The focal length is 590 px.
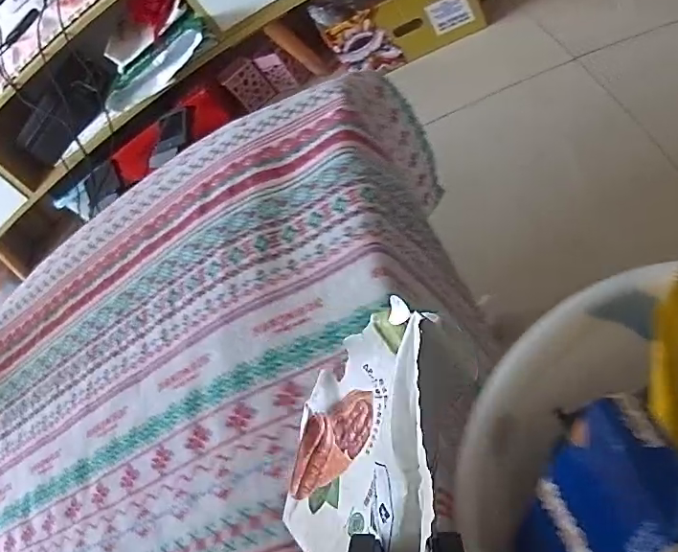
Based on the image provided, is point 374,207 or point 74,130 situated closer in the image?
point 374,207

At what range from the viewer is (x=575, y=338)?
9.38 inches

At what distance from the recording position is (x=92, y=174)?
116.8 centimetres

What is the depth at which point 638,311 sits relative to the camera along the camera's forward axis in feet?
0.761

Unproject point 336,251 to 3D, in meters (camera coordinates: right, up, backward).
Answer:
(-0.001, 0.013, -0.325)

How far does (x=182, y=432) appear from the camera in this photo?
296 millimetres

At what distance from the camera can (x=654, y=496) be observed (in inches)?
5.68

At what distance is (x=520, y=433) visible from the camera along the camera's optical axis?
234 millimetres

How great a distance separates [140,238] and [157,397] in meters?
0.166

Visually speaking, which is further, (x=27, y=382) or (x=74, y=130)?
(x=74, y=130)

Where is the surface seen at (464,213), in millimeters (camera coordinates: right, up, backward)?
(157, 82, -737)

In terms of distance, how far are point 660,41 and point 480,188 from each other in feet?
1.306

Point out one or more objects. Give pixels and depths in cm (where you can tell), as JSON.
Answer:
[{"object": "blue box", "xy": [613, 513], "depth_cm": 15.8}, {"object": "bin", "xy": [498, 418], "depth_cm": 23.1}, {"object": "snack wrapper", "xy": [364, 456]}]

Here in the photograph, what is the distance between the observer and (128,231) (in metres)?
0.466

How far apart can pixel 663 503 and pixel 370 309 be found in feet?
0.563

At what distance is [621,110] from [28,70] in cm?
102.5

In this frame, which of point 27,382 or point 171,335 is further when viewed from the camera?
point 27,382

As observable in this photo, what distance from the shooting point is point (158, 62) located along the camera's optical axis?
101.4cm
